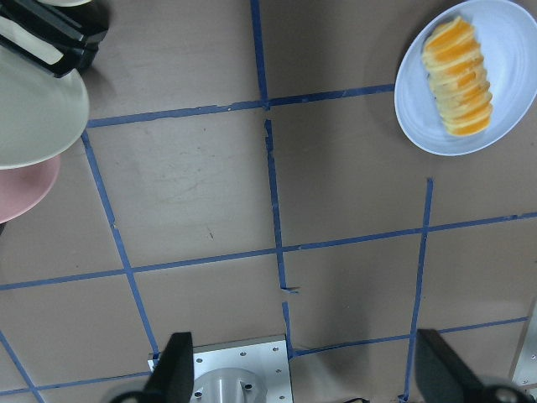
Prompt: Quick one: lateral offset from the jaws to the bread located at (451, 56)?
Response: right 20.2 cm

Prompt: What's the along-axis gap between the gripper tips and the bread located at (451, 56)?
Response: 33.1 cm

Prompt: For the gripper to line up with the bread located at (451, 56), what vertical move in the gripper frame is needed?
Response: up 19.7 cm

